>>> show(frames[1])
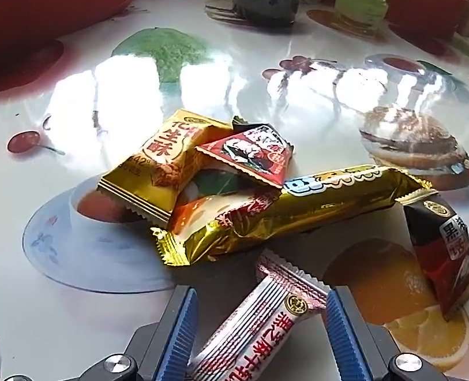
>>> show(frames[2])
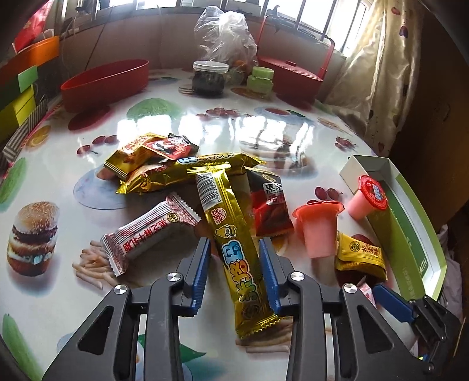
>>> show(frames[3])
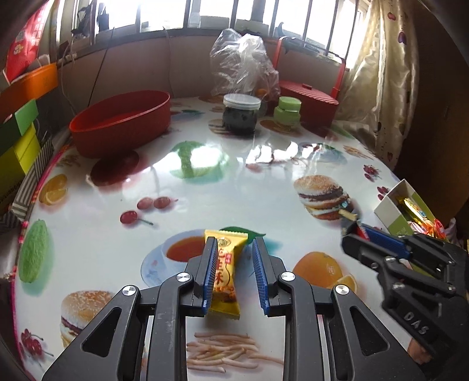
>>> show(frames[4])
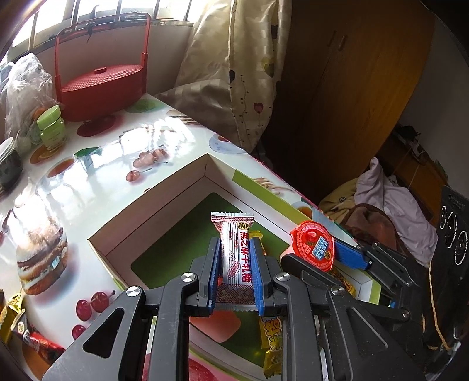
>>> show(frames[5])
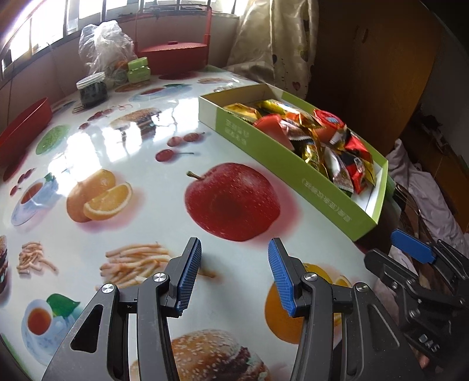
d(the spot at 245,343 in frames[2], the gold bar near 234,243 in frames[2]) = 0.072 metres
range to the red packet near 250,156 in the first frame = 0.153 metres
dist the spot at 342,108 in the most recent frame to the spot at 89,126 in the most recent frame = 1.040 metres
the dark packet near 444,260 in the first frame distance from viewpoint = 0.140 metres
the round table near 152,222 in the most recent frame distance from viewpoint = 0.135 metres
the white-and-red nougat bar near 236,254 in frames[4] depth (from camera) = 0.109 metres
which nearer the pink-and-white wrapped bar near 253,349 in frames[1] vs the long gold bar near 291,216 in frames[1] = The pink-and-white wrapped bar
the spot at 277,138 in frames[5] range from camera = 0.174 metres
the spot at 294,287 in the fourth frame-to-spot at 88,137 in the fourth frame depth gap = 0.149 metres
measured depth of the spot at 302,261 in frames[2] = 0.137 metres
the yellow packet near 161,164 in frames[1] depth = 0.150 metres
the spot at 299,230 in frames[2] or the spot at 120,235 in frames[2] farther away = The spot at 299,230 in frames[2]
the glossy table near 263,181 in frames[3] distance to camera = 0.233 metres
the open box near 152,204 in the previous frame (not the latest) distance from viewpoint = 0.155 metres
